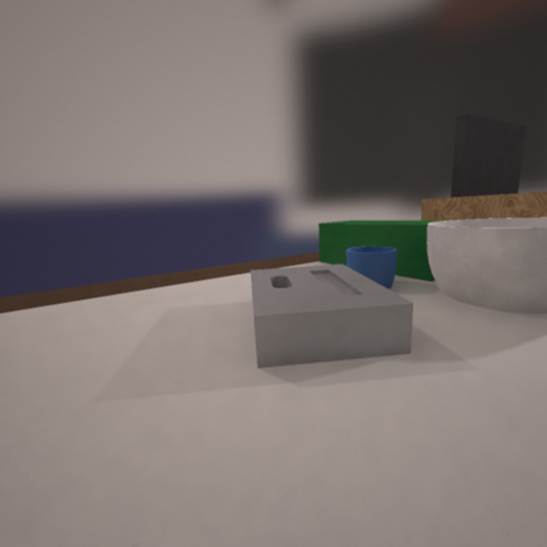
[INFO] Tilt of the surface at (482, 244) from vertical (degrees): 2
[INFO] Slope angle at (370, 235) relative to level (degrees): 90
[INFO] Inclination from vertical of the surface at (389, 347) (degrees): 0
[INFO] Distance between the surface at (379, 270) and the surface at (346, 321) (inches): 8
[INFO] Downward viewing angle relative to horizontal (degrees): 12
